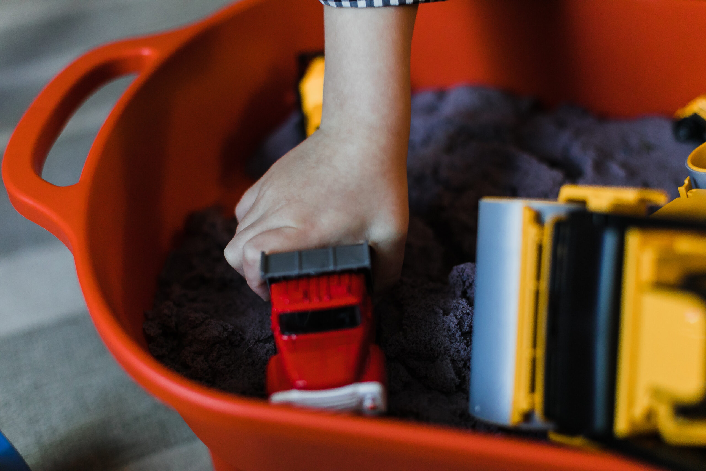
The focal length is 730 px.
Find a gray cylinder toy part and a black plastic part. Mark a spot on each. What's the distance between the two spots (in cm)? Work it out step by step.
Gray cylinder toy part: pixel (498, 301), depth ≈ 27.9 cm
Black plastic part: pixel (582, 325), depth ≈ 25.0 cm
Gap across the image ≈ 2.4 cm
Depth gap = 27.9 - 25.0 = 2.9 cm
Total distance = √(gap across the image² + depth gap²) = √(2.4² + 2.9²) = 3.8 cm
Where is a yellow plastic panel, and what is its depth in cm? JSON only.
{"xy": [527, 315], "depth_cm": 26.8}
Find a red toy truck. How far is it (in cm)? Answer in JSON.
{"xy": [324, 331], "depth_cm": 29.3}
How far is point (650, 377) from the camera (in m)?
0.239
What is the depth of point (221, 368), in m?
0.343
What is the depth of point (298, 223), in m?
0.315
